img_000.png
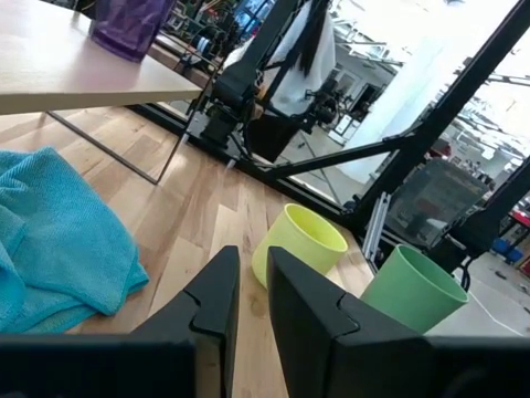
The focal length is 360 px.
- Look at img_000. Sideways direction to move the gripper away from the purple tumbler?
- right
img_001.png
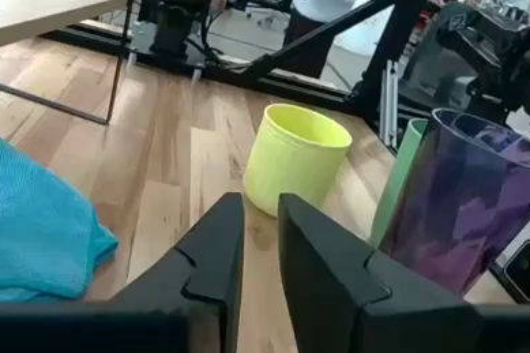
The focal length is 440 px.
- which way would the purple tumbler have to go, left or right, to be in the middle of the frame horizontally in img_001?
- left
